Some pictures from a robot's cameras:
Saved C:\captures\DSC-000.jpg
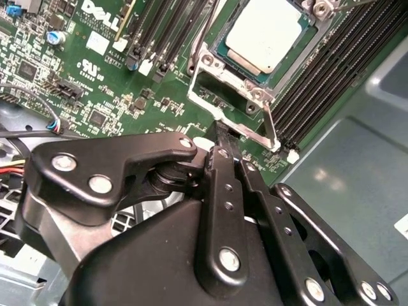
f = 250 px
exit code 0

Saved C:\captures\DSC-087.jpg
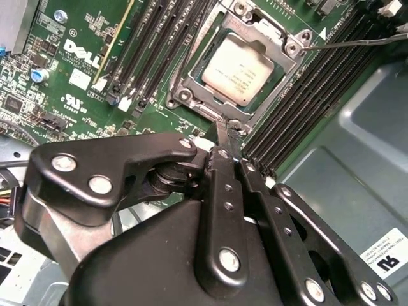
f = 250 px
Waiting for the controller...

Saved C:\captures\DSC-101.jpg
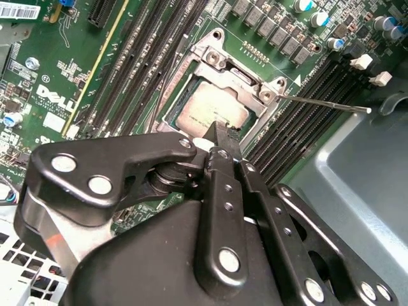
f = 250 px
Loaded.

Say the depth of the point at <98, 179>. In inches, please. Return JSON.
{"value_in": 2.8}

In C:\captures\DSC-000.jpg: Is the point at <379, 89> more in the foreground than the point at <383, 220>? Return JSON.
{"value": false}

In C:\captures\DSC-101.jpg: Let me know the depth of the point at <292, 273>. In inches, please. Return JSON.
{"value_in": 2.7}

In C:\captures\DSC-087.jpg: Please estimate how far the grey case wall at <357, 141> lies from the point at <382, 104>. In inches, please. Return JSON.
{"value_in": 1.3}

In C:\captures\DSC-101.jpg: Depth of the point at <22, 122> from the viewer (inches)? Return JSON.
{"value_in": 7.3}

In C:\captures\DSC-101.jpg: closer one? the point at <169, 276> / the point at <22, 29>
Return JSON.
{"value": "point at <169, 276>"}

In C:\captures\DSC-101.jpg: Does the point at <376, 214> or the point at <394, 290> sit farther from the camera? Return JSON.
{"value": "point at <376, 214>"}

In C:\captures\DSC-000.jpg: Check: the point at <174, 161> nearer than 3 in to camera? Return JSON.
{"value": false}

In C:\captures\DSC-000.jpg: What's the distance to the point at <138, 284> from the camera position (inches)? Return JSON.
{"value_in": 2.1}

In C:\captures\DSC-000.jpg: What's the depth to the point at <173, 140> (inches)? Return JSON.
{"value_in": 4.4}

